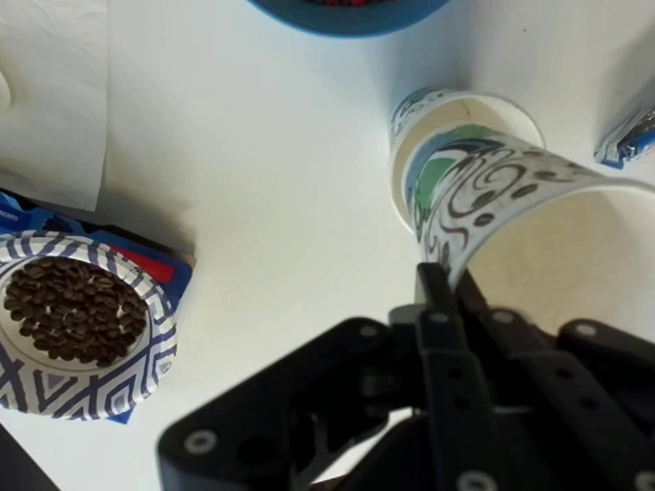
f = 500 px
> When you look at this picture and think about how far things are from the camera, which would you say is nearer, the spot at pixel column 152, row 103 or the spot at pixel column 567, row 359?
the spot at pixel column 567, row 359
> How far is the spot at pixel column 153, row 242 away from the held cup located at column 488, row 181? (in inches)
11.6 in
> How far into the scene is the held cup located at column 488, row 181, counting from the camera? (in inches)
6.5 in
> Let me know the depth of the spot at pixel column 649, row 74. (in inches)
14.0 in
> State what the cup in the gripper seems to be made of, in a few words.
Paper or thin cardboard
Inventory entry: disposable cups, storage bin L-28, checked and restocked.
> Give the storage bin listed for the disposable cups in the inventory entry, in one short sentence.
The disposable cups are listed in storage bin L-28.
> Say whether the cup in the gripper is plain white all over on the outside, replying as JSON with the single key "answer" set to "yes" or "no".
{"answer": "no"}
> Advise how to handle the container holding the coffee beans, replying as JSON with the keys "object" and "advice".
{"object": "container of coffee beans", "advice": "Keep it level and lift it gently so the beans don't spill."}
